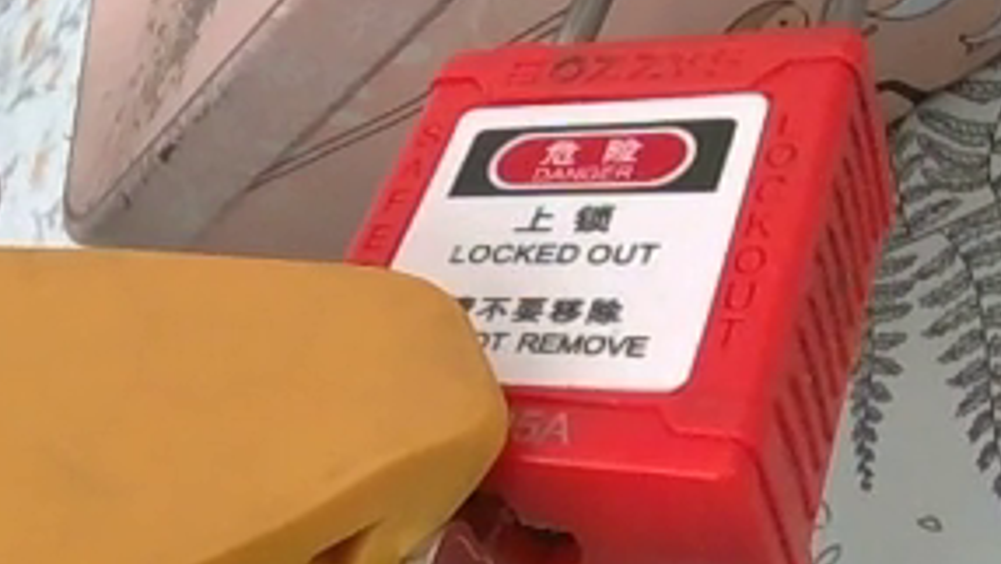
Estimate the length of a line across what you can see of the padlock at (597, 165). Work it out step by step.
Physical size ≈ 3.9 cm
Opposite edges: (422, 125), (883, 231)
Size in pixels = sqrt((883 - 422)^2 + (231 - 125)^2) = 473 px
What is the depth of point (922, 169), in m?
0.192
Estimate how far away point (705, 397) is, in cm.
9.1
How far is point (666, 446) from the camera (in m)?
0.090
